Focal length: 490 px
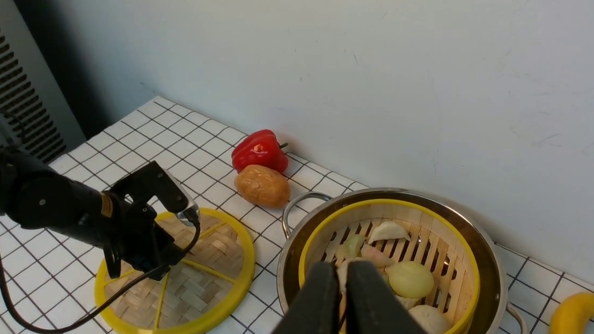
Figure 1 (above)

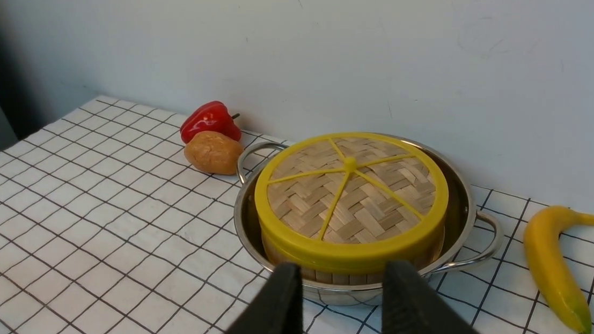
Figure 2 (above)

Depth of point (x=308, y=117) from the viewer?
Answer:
It's 30 inches away.
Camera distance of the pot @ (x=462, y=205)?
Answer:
22 inches.
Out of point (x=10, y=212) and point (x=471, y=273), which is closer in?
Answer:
Closer: point (x=471, y=273)
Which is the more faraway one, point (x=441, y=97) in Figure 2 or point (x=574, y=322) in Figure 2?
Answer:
Point (x=441, y=97) in Figure 2 is further away.
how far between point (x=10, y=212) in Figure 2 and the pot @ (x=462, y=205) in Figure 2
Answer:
~25 inches
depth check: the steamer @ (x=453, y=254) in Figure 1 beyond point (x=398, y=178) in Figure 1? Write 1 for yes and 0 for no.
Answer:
0
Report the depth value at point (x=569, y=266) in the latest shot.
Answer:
It's roughly 21 inches from the lens.
